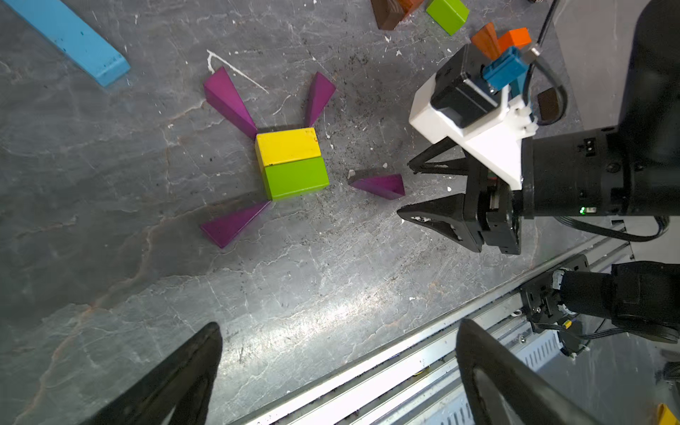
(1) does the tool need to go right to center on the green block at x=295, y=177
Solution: No.
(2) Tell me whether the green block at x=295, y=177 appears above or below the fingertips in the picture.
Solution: Above.
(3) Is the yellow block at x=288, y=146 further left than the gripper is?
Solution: Yes.
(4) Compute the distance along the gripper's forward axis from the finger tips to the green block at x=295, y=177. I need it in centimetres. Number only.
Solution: 15.5
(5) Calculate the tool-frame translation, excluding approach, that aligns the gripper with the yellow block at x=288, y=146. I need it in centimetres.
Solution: left 5.0, up 3.0
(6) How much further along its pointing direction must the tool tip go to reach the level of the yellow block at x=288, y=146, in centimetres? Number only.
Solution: 16.9
